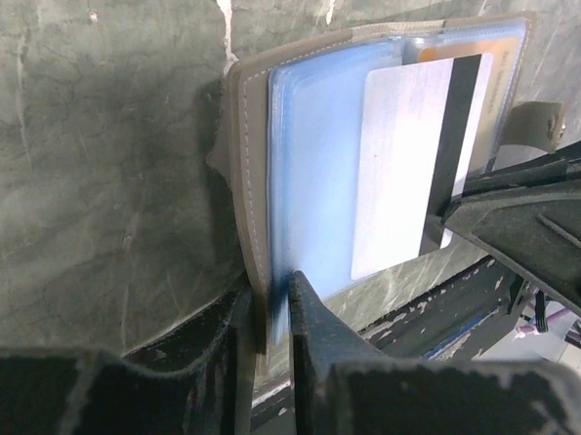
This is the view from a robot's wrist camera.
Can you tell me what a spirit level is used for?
A spirit level is used to check whether a surface is perfectly horizontal or vertical.
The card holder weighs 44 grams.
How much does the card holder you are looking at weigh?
The card holder weighs 44 grams.
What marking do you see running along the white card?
A black stripe
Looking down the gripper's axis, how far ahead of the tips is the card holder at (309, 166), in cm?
1.7
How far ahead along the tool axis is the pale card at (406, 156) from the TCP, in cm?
3.9
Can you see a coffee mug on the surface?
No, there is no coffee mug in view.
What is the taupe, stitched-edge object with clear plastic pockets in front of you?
A card holder
